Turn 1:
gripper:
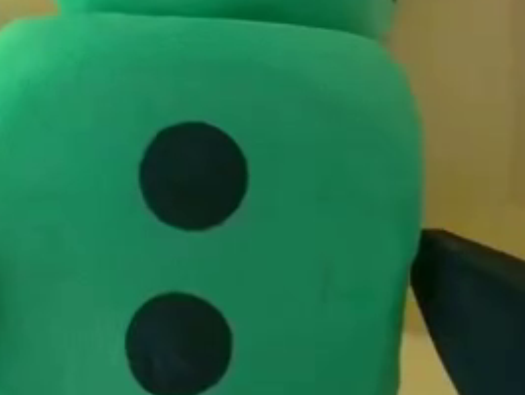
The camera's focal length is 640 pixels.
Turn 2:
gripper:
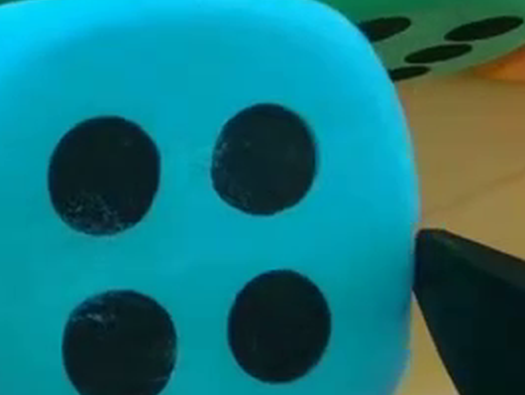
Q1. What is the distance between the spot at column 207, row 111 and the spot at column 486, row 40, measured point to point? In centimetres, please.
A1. 10.0

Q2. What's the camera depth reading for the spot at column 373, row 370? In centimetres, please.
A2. 10.9

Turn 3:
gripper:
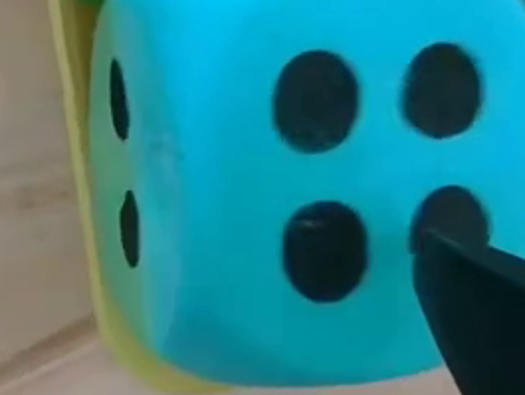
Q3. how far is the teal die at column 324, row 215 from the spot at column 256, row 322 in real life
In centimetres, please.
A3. 2.1

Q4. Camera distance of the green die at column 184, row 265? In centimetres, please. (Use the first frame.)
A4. 9.4

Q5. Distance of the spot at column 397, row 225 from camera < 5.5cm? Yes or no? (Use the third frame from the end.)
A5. No

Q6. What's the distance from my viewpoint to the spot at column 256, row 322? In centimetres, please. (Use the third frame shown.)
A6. 11.1

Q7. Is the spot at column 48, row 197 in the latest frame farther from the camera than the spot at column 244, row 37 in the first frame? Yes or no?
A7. Yes

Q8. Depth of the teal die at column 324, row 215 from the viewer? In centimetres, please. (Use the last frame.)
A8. 11.3

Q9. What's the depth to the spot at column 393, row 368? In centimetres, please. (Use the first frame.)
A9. 10.2

